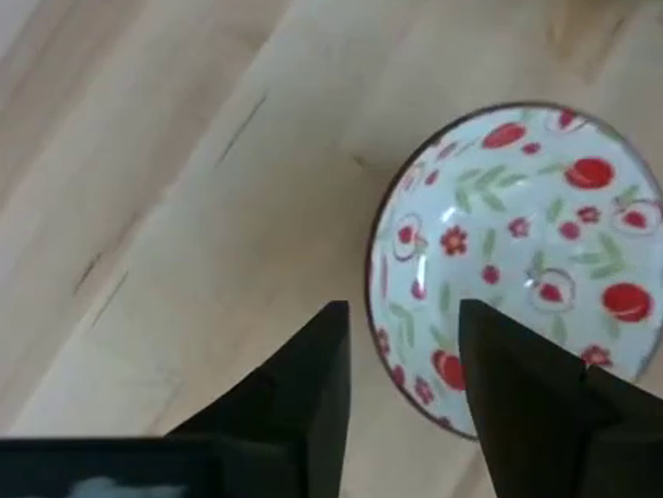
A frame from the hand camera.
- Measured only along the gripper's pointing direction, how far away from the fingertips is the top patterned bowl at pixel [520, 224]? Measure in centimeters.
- 12.2 centimeters.
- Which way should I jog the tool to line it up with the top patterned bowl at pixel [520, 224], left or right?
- Right.
